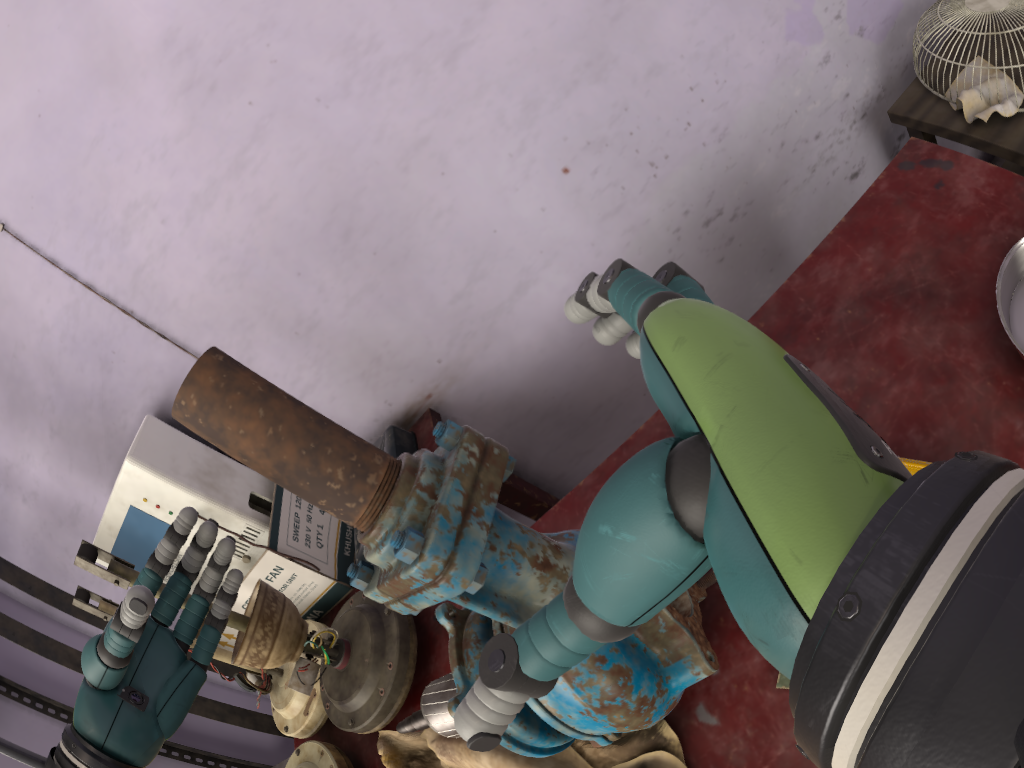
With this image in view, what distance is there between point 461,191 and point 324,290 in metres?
0.26

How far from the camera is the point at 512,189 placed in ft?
2.53

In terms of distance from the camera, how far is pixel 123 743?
193 mm

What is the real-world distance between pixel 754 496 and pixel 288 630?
0.62 metres

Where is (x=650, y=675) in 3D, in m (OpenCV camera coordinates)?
(0.091, 0.191, 0.298)

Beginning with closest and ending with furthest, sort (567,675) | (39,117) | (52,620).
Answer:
(567,675)
(39,117)
(52,620)

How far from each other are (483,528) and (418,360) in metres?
0.65

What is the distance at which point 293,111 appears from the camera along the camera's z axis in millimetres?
622

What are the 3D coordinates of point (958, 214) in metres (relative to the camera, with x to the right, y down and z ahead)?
(0.440, -0.167, 0.363)

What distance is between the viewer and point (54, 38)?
430 millimetres

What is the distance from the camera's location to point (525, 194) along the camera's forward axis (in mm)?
780

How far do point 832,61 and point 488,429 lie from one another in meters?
1.02

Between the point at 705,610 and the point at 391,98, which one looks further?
the point at 391,98

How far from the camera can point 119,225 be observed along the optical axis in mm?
622

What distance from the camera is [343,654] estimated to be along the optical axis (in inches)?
23.23

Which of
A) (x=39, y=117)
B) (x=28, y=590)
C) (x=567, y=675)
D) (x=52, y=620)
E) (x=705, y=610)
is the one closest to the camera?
(x=567, y=675)

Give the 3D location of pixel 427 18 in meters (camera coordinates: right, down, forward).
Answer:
(-0.118, -0.509, 0.598)

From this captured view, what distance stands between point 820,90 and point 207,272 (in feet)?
3.76

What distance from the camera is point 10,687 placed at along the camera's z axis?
0.74m

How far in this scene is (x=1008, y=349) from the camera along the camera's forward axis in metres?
0.29

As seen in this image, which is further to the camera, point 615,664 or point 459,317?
point 459,317

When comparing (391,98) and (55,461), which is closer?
(391,98)

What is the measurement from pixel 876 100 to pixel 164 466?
153.2cm
